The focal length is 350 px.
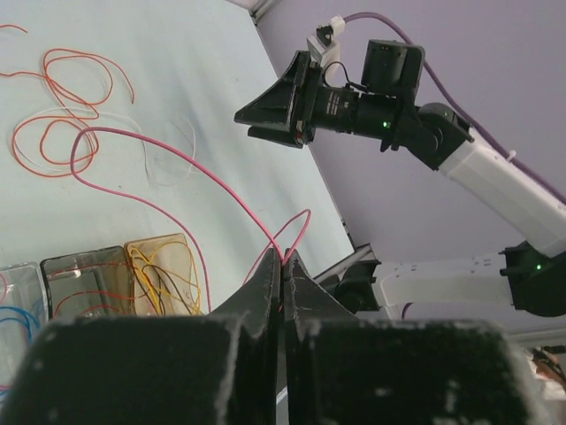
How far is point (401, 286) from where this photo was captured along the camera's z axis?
54.1cm

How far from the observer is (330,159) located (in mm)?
943

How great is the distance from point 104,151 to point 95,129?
0.031 metres

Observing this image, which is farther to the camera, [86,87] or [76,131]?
[86,87]

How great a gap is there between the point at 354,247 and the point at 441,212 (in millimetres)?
234

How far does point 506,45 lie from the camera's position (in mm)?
676

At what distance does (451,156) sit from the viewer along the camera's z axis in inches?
16.38

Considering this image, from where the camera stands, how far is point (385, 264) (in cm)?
58.4

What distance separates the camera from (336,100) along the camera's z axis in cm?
44.0

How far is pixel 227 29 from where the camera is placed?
811mm

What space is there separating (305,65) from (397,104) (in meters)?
0.123

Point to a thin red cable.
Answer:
(122,195)

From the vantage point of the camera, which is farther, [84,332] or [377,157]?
[377,157]

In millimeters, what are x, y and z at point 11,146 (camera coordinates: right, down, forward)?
(-315, -79, 391)

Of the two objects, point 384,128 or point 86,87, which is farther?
point 86,87

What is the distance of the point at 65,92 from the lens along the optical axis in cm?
46.1

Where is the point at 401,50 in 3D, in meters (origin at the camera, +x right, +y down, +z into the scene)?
(0.134, -0.192, 0.401)

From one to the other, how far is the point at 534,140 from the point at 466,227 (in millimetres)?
220
